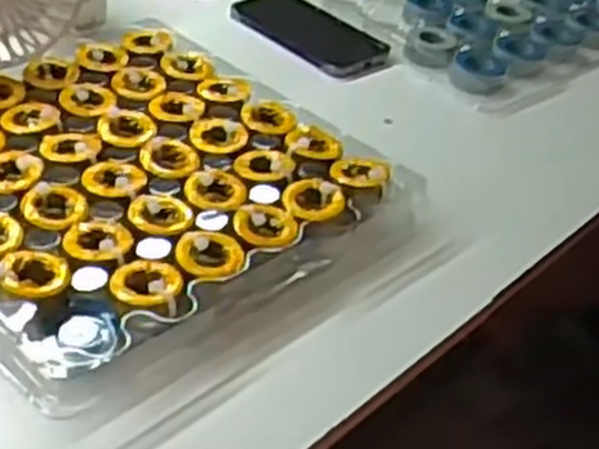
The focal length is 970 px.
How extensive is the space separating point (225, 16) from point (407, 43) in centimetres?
16.6

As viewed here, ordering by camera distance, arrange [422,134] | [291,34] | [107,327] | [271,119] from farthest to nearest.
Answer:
[291,34] → [422,134] → [271,119] → [107,327]

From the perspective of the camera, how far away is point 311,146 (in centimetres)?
66.2

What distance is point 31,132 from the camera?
0.636 m

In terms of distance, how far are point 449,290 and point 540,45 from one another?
353 millimetres

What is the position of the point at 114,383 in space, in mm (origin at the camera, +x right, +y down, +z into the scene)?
(-101, 87, 520)

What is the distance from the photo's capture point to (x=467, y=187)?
2.359 ft

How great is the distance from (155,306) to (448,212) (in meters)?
0.251

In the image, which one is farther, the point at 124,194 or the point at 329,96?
the point at 329,96

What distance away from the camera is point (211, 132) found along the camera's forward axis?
0.663 metres

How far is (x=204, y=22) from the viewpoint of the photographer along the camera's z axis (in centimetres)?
85.4

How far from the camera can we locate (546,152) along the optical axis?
76.3cm

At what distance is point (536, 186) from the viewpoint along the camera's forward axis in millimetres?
722

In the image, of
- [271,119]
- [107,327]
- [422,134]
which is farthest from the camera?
[422,134]

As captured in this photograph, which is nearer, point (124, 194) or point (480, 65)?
point (124, 194)

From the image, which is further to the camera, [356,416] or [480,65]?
[480,65]

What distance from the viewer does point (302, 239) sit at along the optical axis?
1.977 feet

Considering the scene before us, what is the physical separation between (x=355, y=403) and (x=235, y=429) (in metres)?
0.068

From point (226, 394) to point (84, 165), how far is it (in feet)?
0.599

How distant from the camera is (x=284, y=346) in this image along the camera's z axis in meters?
0.565

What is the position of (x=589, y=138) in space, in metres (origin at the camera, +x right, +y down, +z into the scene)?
(0.231, -0.068, 0.782)

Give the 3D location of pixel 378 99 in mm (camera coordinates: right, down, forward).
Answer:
(65, -103, 800)

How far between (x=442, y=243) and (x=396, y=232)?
31 millimetres
